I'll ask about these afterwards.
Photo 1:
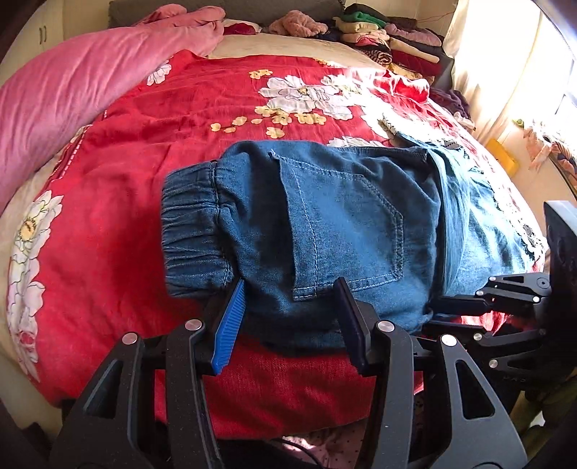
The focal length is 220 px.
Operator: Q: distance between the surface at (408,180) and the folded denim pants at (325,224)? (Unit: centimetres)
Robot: 11.0
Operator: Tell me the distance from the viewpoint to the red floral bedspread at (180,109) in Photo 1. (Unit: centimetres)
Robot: 26.1
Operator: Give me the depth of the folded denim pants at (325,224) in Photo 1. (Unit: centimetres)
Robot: 14.1
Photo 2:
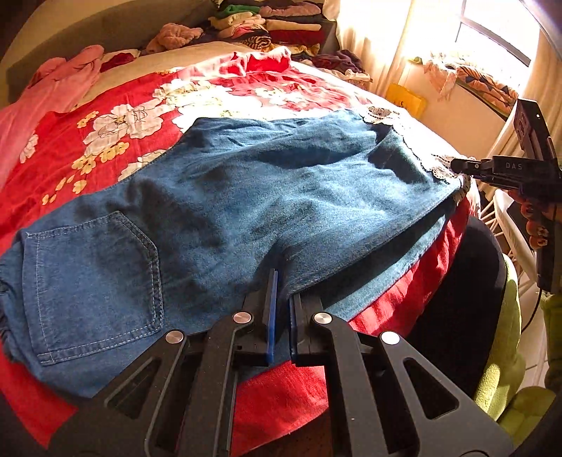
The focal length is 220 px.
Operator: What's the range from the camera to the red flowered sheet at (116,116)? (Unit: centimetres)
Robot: 25.5
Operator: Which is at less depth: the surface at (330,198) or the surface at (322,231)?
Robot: surface at (322,231)
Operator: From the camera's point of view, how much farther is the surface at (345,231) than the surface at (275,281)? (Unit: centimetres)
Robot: 2.8
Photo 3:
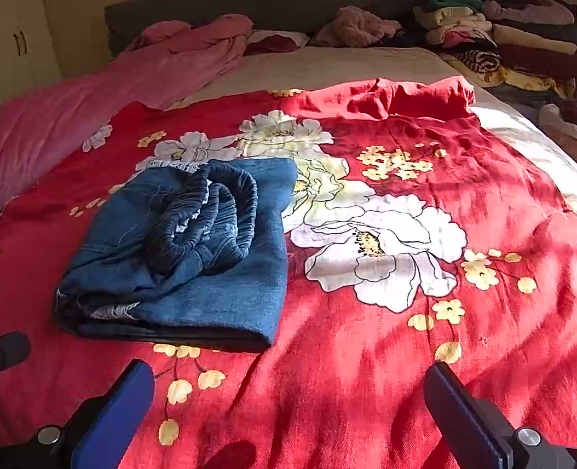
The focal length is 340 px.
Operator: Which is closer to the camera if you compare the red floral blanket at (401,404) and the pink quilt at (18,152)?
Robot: red floral blanket
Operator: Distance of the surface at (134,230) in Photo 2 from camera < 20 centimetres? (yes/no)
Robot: yes
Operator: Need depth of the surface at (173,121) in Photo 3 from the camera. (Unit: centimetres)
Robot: 61.5
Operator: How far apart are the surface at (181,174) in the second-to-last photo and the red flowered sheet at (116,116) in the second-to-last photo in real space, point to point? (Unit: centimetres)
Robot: 25.4
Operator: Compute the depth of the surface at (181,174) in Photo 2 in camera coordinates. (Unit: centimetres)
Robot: 17.0
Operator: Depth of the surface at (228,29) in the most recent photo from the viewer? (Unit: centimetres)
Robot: 147.3
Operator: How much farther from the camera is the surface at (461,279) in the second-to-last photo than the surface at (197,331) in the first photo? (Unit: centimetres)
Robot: 9.6
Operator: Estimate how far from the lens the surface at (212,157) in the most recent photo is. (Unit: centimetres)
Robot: 44.2
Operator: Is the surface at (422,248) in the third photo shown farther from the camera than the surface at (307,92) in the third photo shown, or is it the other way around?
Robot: surface at (307,92) in the third photo shown
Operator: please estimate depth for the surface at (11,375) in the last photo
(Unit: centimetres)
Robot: 20.3
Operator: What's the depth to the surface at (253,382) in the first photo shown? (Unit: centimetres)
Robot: 11.4
